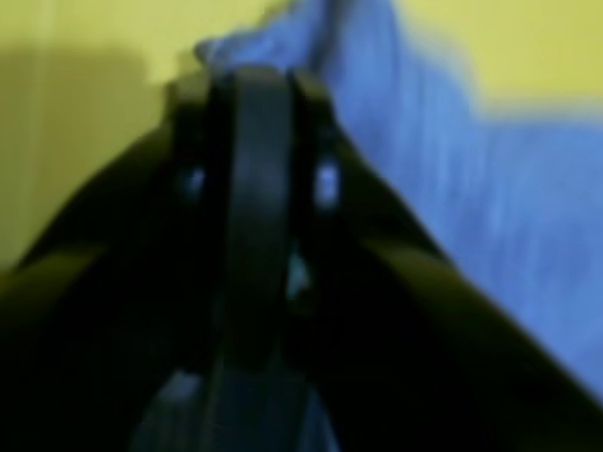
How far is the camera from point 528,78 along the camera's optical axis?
160 millimetres

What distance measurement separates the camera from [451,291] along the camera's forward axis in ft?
0.24

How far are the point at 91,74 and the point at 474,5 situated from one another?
0.289 feet

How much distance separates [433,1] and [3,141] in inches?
3.88

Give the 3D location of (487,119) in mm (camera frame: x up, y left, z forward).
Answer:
(24, -40, 155)

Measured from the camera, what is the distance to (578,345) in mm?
152

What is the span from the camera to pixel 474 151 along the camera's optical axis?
0.15 m

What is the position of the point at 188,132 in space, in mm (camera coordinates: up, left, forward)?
(14, 16, 98)

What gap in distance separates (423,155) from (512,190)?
0.072ft

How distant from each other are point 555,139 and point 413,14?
42mm

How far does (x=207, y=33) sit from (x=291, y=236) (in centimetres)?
6.5

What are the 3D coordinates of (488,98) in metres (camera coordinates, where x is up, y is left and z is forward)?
(0.029, -0.041, 0.156)

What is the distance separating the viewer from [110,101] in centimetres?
13.6

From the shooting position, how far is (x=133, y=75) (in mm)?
138

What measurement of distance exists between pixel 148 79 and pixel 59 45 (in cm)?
1.9

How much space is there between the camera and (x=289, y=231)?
0.10m

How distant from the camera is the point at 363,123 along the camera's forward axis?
14.5 centimetres

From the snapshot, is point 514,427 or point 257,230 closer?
point 514,427

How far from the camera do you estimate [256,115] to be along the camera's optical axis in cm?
9.5
